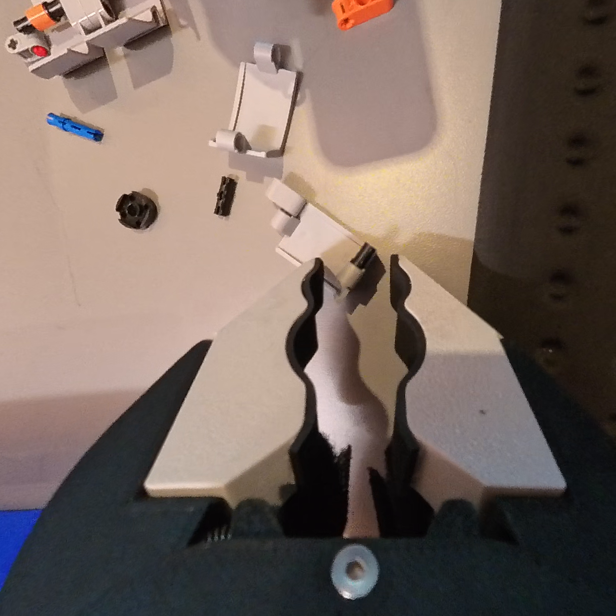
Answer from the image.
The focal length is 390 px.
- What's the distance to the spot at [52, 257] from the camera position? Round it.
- Seen from the camera, the spot at [52, 257] lies at a depth of 19 cm.
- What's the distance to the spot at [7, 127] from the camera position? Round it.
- Seen from the camera, the spot at [7, 127] lies at a depth of 20 cm.
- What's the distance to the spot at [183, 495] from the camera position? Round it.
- Seen from the camera, the spot at [183, 495] lies at a depth of 7 cm.
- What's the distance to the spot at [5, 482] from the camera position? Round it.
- Seen from the camera, the spot at [5, 482] lies at a depth of 21 cm.
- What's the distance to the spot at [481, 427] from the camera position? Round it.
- Seen from the camera, the spot at [481, 427] lies at a depth of 7 cm.
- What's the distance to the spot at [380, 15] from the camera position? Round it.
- Seen from the camera, the spot at [380, 15] lies at a depth of 15 cm.
